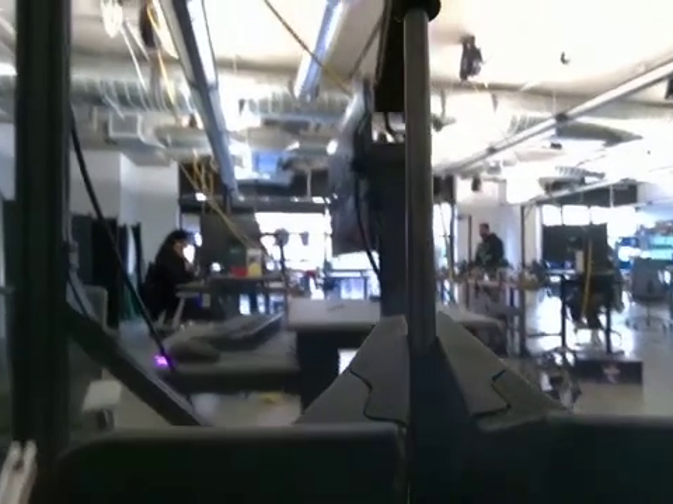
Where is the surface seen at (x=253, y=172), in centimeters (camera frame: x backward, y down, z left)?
(-495.4, -84.7, 88.2)

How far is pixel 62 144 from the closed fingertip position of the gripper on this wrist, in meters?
0.45

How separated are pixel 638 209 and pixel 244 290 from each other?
13.919 feet

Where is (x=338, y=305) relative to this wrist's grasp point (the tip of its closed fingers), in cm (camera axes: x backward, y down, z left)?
(-110.5, 12.4, 1.0)

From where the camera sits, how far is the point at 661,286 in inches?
183.84

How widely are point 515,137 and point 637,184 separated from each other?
1.50 metres

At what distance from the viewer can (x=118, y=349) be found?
45.0 cm

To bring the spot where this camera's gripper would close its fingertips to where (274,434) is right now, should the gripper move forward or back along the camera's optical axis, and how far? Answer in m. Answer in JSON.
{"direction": "back", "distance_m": 0.073}

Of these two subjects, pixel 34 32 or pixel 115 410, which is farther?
pixel 115 410

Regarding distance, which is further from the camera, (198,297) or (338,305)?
(198,297)

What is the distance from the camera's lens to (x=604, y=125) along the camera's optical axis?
459.0cm

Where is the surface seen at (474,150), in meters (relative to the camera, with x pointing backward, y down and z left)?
(-4.751, -1.080, -1.472)

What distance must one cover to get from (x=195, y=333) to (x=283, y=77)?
3549 mm

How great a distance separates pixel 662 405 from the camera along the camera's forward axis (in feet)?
9.88

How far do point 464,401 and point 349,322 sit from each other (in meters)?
0.88

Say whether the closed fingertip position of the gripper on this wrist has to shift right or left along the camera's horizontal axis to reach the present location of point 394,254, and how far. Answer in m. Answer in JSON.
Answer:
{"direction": "right", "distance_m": 0.051}

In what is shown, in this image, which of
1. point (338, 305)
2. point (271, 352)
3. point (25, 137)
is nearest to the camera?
point (25, 137)

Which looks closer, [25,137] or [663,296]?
[25,137]

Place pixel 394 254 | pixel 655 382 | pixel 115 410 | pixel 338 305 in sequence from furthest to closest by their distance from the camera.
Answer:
pixel 655 382, pixel 115 410, pixel 338 305, pixel 394 254

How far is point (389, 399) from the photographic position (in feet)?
0.21

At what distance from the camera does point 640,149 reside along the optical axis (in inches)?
184.44

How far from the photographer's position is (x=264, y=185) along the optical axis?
501.7 centimetres

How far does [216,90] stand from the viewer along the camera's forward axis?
129.97 inches

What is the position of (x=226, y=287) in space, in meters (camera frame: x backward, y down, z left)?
(-3.535, 0.273, 0.831)

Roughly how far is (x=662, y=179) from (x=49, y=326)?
18.889 feet

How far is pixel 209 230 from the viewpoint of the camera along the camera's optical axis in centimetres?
366.2
